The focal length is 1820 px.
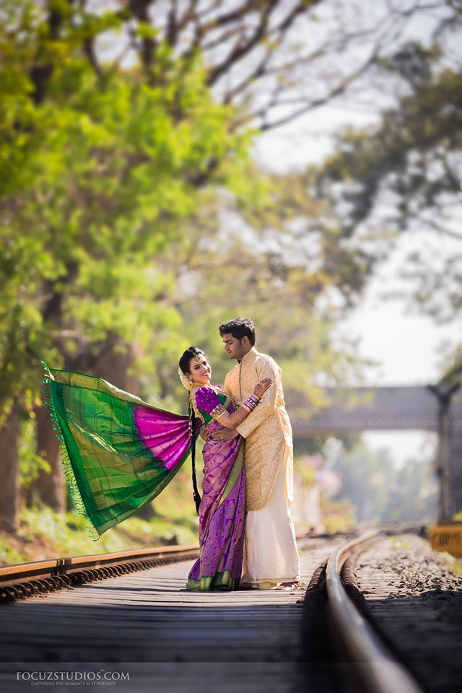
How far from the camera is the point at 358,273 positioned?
2291 inches

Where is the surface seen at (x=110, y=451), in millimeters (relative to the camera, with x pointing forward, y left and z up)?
(14584, 965, -843)

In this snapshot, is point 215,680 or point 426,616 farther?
point 426,616

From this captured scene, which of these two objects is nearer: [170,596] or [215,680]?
[215,680]

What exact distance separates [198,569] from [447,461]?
4542 centimetres

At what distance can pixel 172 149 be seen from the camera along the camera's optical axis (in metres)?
36.6

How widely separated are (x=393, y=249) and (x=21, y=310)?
26.8 metres

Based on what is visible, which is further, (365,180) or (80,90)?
(365,180)

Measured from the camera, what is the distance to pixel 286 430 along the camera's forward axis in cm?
1399

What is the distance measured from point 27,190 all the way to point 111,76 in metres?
3.33

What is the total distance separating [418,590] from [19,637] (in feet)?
14.7

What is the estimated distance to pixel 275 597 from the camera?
11.9 meters

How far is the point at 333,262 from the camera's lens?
5845 centimetres

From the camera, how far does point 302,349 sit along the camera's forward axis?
77699 mm

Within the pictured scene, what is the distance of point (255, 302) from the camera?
65954 mm

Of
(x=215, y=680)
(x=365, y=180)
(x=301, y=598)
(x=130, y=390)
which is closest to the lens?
(x=215, y=680)

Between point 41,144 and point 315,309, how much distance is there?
3640cm

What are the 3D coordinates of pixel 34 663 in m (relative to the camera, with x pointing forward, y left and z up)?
(7.01, 0.76, -1.22)

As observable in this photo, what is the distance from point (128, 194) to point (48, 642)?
2946cm

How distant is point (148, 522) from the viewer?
4680 centimetres

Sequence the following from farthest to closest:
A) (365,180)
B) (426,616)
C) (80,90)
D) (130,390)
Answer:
(365,180) > (130,390) > (80,90) > (426,616)

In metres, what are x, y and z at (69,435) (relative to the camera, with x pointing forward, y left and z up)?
(14.37, 1.28, -0.71)

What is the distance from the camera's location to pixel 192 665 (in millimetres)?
7051
